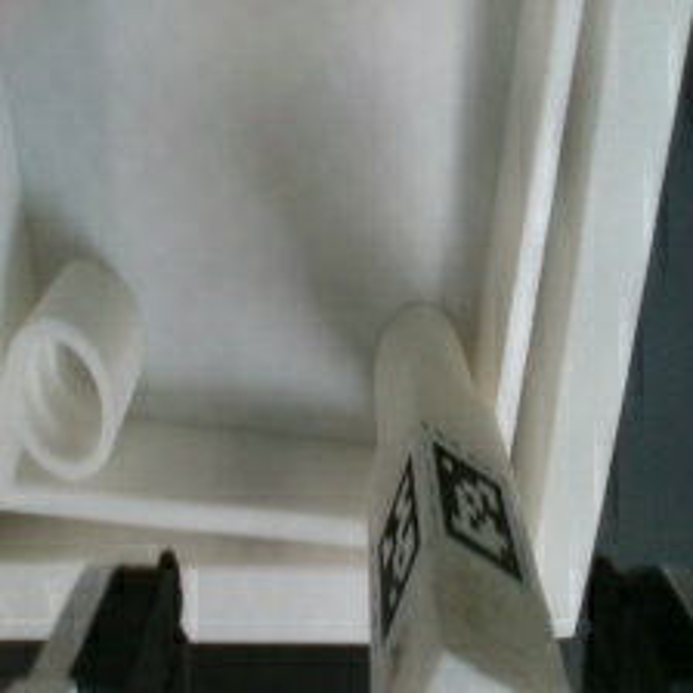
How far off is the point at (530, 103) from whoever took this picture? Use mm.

Close to 141 mm.

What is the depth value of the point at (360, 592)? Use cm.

Somewhere near 17.5 cm.

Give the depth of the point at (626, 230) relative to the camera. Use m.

Roughly 0.139 m from the viewpoint.

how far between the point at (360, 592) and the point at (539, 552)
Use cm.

6.3 cm

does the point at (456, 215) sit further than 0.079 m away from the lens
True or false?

true

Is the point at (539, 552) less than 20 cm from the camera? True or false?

true

